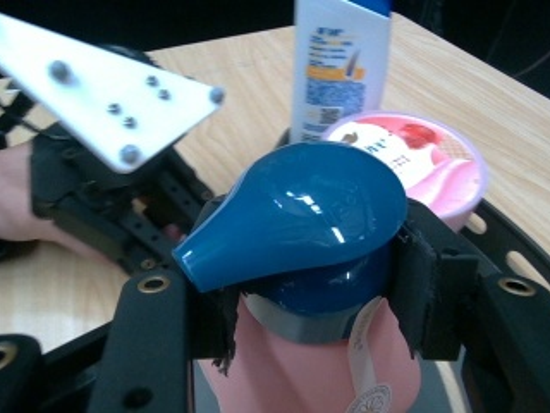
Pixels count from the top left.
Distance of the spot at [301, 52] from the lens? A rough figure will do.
0.22 meters
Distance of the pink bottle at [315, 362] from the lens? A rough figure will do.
0.09 meters
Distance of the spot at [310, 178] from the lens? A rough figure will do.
0.08 meters
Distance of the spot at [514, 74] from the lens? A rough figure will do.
1.31 meters
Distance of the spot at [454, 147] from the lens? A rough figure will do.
0.22 meters
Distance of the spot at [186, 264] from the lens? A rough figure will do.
0.07 meters
